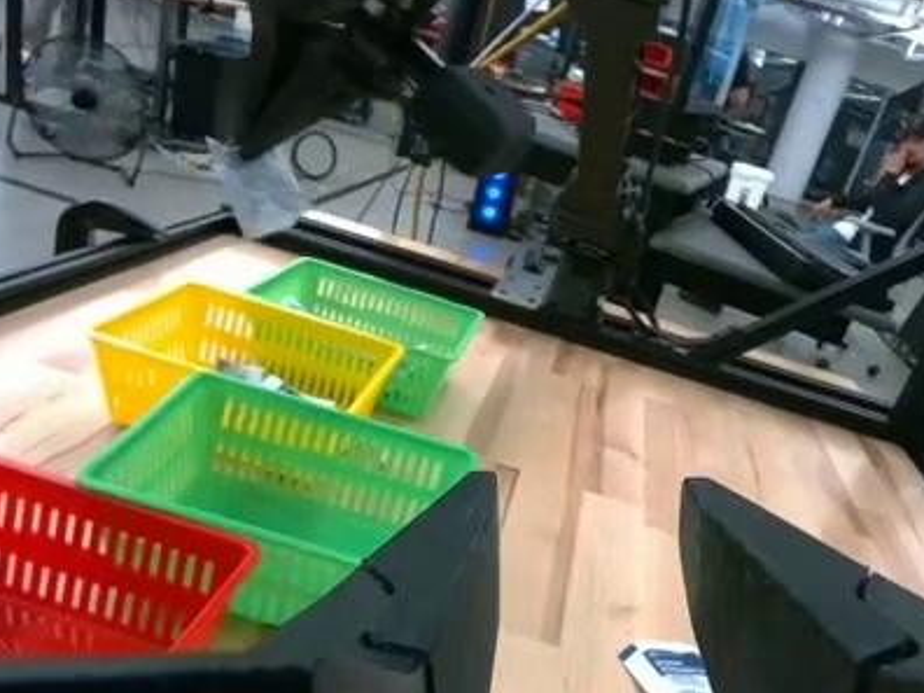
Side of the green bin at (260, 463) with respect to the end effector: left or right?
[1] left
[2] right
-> 1
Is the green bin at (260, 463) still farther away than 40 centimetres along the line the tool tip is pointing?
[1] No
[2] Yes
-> 1
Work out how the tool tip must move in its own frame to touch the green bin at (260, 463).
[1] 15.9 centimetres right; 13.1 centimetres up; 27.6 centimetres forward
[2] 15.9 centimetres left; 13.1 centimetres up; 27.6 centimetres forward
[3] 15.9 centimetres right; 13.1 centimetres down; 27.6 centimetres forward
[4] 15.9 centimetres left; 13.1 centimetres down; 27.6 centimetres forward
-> 4
